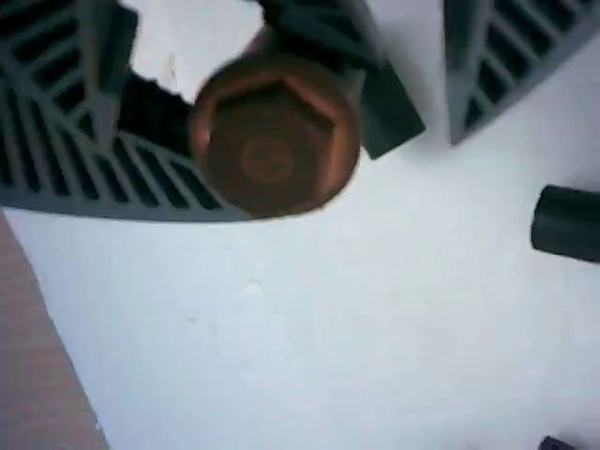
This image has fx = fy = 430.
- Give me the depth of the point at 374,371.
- approximately 10.1 inches
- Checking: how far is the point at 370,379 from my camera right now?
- approximately 10.1 inches
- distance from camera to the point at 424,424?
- approximately 10.0 inches
